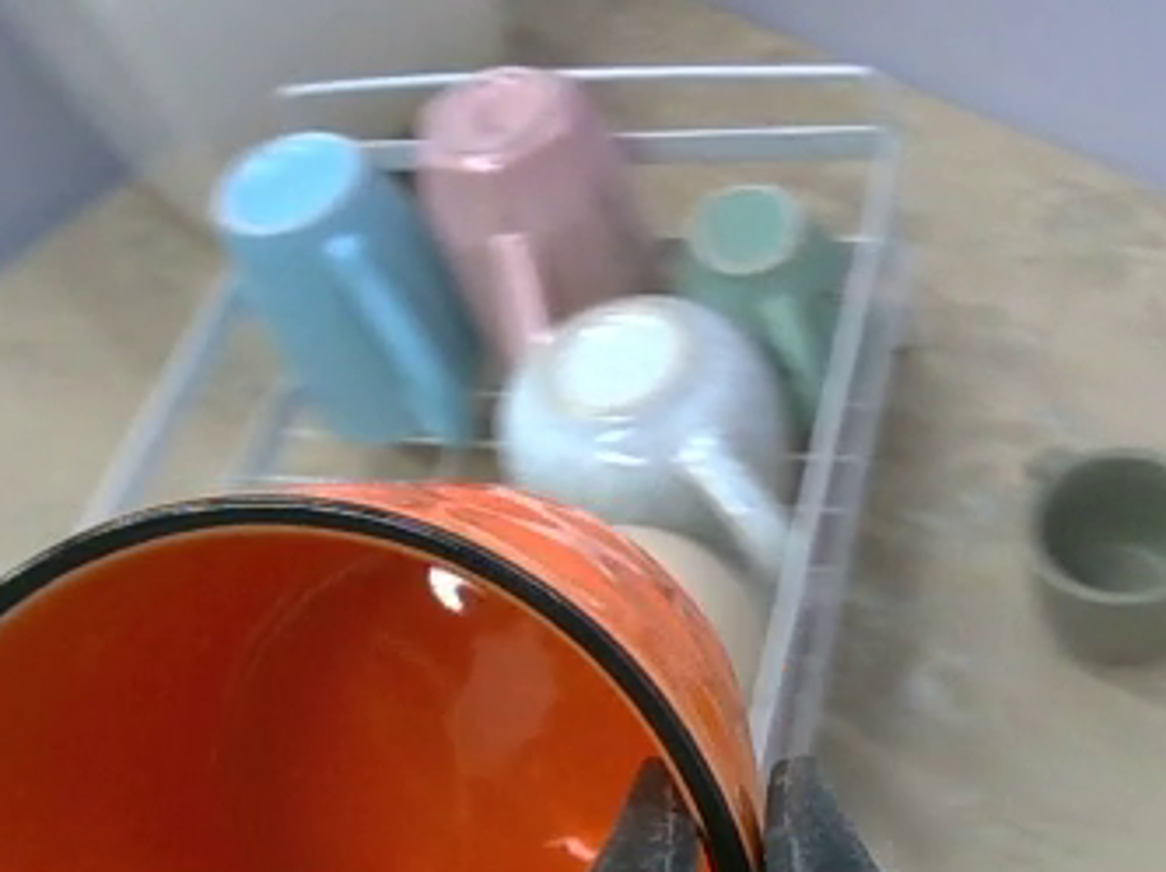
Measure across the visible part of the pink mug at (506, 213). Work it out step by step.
Physical span ≈ 7.5 cm
Edges: (441, 246), (622, 156)
Span in the image = √((622 − 441)² + (246 − 156)²) = 202 px
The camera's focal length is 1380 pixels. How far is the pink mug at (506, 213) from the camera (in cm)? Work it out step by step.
Depth = focal length × physical span / span in the image = 1380 × 7.5 / 202 = 51.2 cm
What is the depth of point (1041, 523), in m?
0.483
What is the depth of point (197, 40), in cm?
57.5
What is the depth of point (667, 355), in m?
0.443
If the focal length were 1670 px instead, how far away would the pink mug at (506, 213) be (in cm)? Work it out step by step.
Depth = focal length × physical span / span in the image = 1670 × 7.5 / 202 = 62.0 cm
